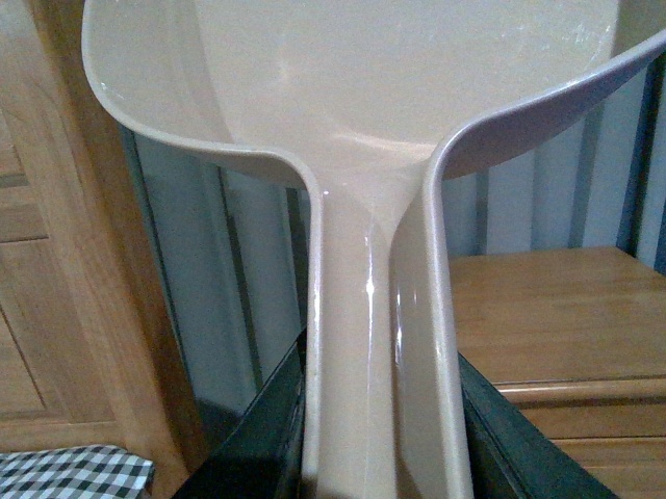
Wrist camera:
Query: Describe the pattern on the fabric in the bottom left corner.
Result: It has a small check pattern of dark and white squares.
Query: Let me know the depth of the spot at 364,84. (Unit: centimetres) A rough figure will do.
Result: 18 cm
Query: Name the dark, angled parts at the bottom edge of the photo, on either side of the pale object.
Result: They appear to be the black fingers of the gripper.
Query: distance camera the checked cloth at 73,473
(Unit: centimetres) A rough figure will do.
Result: 45 cm
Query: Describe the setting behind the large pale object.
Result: Indoors, with wooden furniture and a grey ridged panel
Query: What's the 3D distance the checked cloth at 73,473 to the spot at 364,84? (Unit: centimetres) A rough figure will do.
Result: 52 cm
